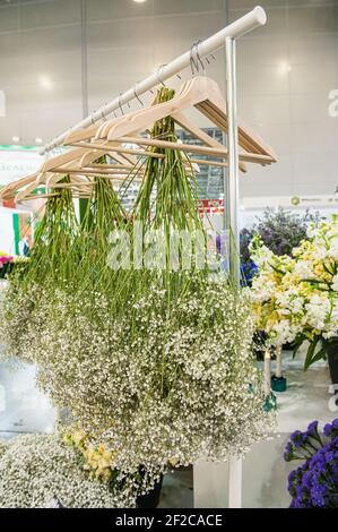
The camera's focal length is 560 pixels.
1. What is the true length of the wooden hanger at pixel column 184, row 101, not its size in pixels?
Roughly 0.415 metres at its longest.
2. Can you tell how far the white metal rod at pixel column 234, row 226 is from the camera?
The depth is 1.176 metres.
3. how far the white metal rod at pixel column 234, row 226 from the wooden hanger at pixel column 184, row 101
About 0.275 metres apart.
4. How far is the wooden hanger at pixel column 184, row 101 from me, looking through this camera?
Looks like 1.107 metres.
